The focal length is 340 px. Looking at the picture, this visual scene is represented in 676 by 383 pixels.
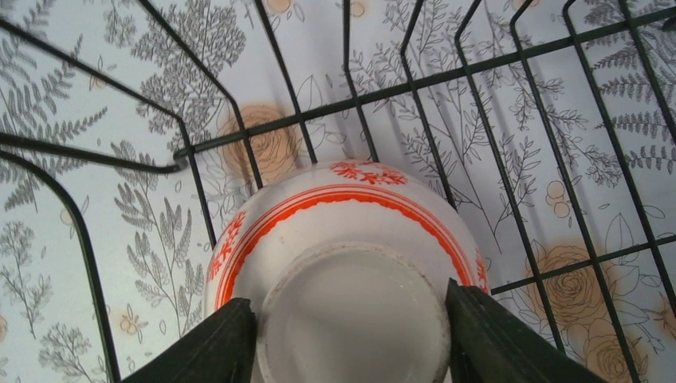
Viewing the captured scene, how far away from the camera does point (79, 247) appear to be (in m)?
0.17

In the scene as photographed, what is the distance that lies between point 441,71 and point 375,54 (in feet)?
0.12

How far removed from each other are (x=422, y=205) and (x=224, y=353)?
0.07m

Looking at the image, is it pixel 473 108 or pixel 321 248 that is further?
pixel 473 108

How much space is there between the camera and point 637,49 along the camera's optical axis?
0.592 feet

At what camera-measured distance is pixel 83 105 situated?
0.587ft

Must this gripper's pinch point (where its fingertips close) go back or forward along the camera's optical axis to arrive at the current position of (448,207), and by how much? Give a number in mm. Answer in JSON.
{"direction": "forward", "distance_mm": 26}

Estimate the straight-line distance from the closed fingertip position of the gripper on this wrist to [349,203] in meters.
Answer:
0.03

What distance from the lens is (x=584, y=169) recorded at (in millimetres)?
175

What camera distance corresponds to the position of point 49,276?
0.562 ft

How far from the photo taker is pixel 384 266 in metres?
0.09

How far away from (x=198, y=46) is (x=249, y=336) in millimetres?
157

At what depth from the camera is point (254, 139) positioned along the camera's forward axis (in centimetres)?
17.7

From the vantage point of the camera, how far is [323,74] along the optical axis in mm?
180

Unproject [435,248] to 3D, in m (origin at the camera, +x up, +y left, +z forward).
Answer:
(-0.016, -0.028, 0.101)

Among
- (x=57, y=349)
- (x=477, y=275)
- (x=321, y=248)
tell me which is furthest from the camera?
(x=57, y=349)

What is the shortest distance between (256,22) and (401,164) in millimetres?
109

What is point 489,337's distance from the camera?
0.07 m

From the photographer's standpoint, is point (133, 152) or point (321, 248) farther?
point (133, 152)

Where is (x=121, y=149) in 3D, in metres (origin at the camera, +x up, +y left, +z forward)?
(0.023, 0.114, 0.177)

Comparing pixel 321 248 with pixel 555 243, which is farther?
pixel 555 243

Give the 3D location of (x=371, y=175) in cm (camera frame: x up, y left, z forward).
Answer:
(0.6, -1.1, 11.5)

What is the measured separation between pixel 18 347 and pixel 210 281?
140 mm

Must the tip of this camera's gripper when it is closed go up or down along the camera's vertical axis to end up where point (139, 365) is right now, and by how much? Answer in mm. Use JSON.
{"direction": "down", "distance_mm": 50}

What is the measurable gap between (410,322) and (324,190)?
46 millimetres

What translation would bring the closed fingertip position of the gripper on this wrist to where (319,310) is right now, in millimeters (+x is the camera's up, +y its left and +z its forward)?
(4, 7, -8)

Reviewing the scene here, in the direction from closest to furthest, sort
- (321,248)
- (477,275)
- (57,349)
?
(321,248), (477,275), (57,349)
